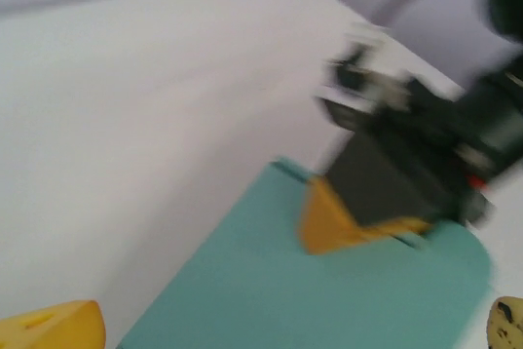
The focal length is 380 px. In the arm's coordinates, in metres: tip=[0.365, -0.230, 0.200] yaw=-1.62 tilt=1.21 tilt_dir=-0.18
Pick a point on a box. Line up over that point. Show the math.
Box: pixel (274, 333)
Spot straight below the gripper: below the image
Offset right in the image ≈ 0.027 m
Offset up in the image ≈ 0.039 m
Image right, in the arm's axes = (cos(yaw), sin(yaw)) = (cos(-1.62), sin(-1.62)) = (-0.049, -0.999)
Image up, in the arm's axes = (-sin(yaw), cos(yaw)) = (0.999, -0.049)
Move = offset right × image right + offset up × image up = 0.027 × (-0.049, -0.999) + 0.039 × (0.999, -0.049) = (0.038, -0.029) m
New position = tip + move = (0.365, -0.230) + (0.038, -0.029) = (0.403, -0.259) m
Distance to move = √(0.038² + (-0.029)²) = 0.048 m
Already lined up (within 0.02 m)? 0.048 ≥ 0.02, so no
